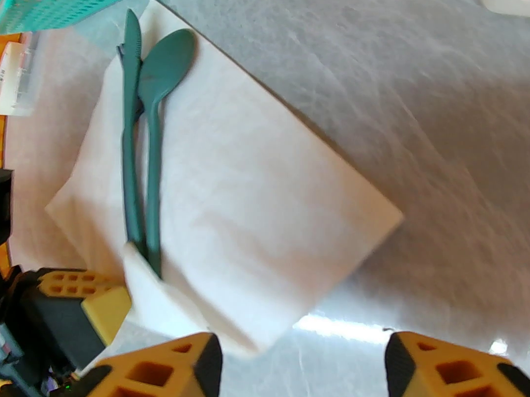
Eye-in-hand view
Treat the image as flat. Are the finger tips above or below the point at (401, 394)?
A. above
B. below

A.

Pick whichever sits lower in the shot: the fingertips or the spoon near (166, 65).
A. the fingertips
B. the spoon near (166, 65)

A.

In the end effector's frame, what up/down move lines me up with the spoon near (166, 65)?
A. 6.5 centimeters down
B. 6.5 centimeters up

B.

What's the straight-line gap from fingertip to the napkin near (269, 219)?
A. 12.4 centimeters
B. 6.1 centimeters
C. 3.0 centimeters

B.

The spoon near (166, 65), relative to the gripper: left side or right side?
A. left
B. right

A.

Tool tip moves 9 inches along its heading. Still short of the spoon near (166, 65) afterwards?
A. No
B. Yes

A.

